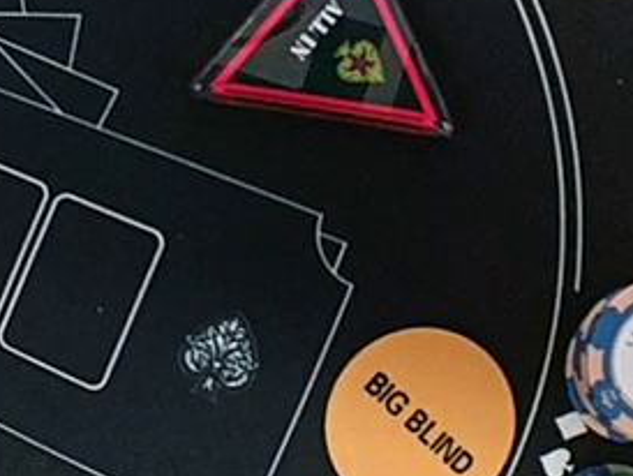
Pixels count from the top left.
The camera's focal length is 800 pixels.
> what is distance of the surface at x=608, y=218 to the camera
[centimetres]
20.7
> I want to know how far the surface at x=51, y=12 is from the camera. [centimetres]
21.5
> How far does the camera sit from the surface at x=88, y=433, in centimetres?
20.2
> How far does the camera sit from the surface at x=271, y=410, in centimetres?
20.3
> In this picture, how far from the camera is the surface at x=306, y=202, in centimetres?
20.8
